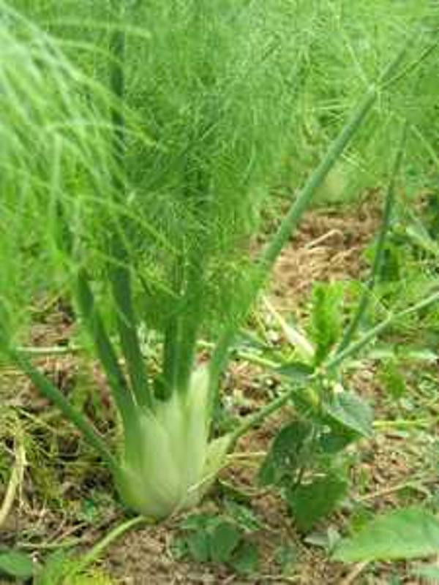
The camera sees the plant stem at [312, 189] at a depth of 5 feet.
